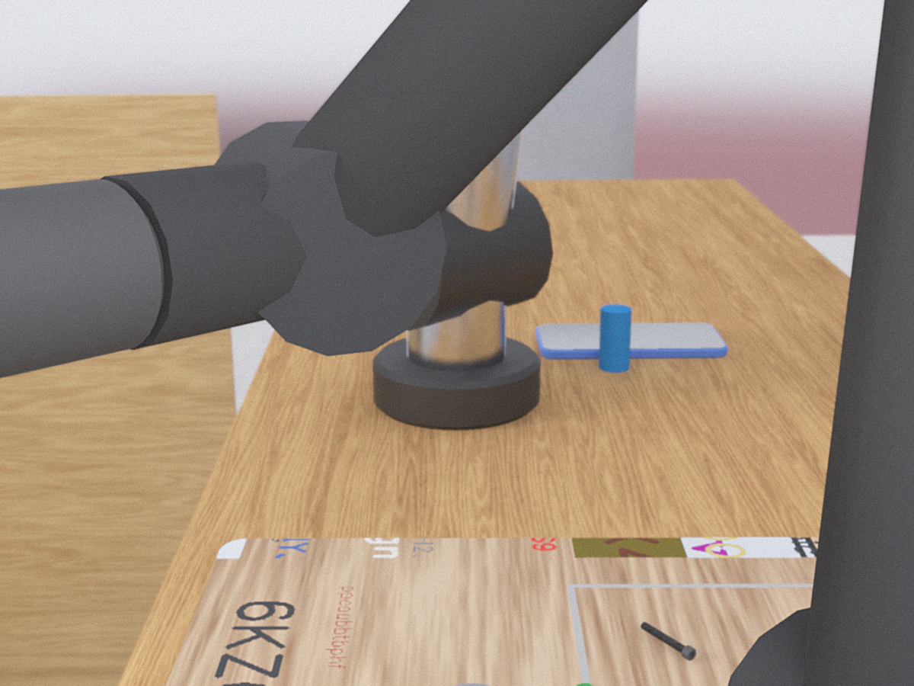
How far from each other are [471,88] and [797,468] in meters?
0.534

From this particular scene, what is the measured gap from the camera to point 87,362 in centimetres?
151.5

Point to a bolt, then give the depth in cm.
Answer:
[673,643], 58.1 cm

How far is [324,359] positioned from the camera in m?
0.991

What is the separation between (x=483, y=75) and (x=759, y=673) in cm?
17.2

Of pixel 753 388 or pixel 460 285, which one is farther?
pixel 753 388

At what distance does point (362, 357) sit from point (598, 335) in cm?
19.3

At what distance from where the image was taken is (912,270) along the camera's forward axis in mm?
269

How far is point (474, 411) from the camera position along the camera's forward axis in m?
0.840

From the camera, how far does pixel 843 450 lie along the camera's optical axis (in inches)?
11.57

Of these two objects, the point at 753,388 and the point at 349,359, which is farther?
the point at 349,359

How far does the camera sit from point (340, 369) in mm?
968

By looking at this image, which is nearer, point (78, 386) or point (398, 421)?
point (398, 421)

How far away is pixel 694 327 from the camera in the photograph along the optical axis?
1.039 m

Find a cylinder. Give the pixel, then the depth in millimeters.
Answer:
(615,338), 948 millimeters

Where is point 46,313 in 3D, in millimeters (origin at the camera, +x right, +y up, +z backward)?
(-93, 7, -285)

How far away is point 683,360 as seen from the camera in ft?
3.226

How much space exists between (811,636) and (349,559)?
0.388 metres

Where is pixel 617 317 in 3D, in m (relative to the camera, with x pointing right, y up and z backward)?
(0.121, 0.019, -0.943)
